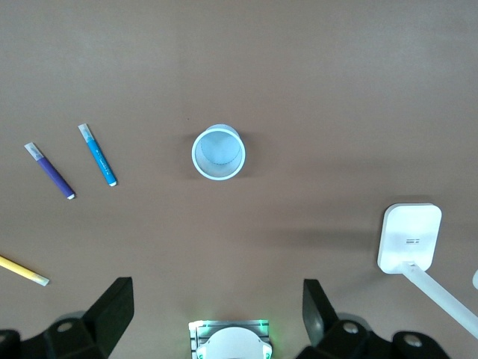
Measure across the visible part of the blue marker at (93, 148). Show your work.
Real size ≈ 13.5 cm
Opposite edges: (81, 124), (114, 186)
Size in the image = sqrt((114 - 81)^2 + (186 - 124)^2) = 70 px
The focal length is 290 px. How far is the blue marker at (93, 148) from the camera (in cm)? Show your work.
Depth = focal length * real size / size in the image = 290 * 13.5 / 70 = 55.9 cm
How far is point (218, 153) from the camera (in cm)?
58.3
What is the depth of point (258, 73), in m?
0.543
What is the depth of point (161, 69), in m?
0.538
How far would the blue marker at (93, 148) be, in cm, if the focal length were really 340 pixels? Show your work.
Depth = focal length * real size / size in the image = 340 * 13.5 / 70 = 65.6 cm
